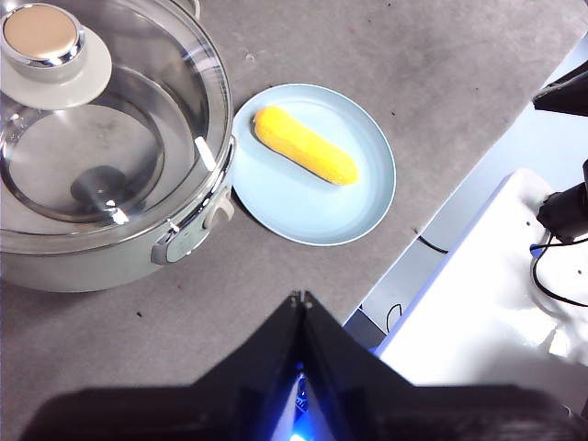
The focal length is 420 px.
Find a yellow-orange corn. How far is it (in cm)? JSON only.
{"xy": [303, 146], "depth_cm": 45.6}
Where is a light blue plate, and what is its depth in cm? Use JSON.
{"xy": [358, 207], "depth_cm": 48.1}
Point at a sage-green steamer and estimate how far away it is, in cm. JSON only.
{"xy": [102, 270], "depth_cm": 30.9}
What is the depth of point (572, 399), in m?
0.48
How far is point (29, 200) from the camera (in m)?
0.35
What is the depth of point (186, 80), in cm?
37.0
